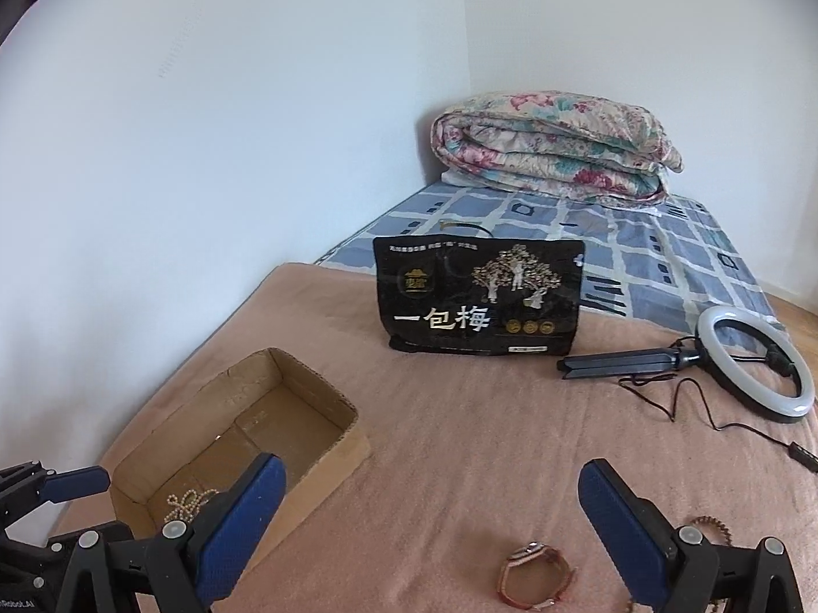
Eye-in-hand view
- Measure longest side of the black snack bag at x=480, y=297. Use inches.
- 9.2 in
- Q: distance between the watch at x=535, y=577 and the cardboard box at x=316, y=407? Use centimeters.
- 27.8 cm
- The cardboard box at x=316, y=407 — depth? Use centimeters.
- 37.4 cm
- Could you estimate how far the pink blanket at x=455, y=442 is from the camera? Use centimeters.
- 34.6 cm
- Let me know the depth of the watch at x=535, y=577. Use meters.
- 0.237 m
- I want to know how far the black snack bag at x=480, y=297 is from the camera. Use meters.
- 0.397 m
